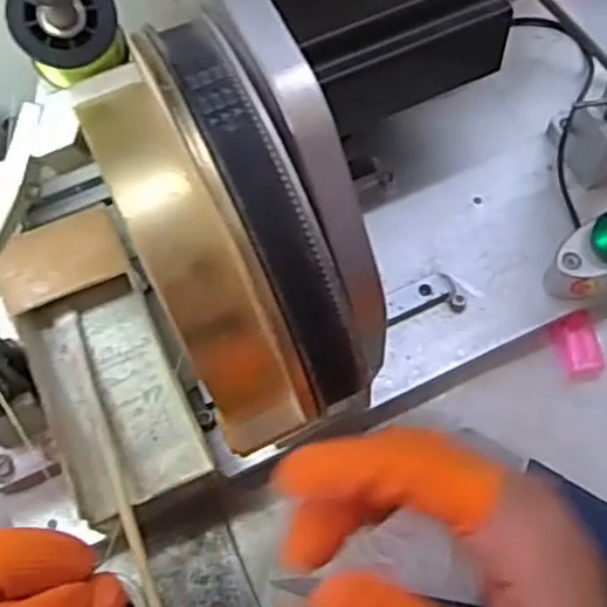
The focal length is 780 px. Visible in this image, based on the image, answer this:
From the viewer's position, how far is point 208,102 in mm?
181

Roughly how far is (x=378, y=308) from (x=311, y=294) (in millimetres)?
35

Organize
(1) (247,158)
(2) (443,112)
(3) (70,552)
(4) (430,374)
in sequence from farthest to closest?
(2) (443,112), (4) (430,374), (3) (70,552), (1) (247,158)

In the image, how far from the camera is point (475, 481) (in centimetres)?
18.8

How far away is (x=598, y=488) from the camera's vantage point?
0.336 metres

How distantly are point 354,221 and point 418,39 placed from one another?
139 mm

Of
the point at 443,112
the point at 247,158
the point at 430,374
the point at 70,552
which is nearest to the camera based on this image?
the point at 247,158

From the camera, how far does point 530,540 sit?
18.7cm

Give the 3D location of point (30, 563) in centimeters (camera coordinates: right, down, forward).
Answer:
(-6.4, 6.2, 19.4)

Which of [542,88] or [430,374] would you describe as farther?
[542,88]

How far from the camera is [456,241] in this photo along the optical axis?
367mm

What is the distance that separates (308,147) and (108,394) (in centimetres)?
20.2

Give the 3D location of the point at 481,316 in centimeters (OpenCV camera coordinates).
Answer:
(8.3, 0.6, 35.2)

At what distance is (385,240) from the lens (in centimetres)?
36.5

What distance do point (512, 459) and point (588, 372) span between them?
5.7cm

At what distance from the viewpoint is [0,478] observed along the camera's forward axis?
330mm

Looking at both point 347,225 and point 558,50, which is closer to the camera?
point 347,225

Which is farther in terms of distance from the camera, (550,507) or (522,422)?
(522,422)

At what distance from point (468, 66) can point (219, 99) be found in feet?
0.584

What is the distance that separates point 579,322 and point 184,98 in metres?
0.248

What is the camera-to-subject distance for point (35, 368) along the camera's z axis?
31.6 centimetres

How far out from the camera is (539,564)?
18.6 cm

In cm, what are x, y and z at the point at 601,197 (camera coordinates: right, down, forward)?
(14.9, -5.3, 37.3)
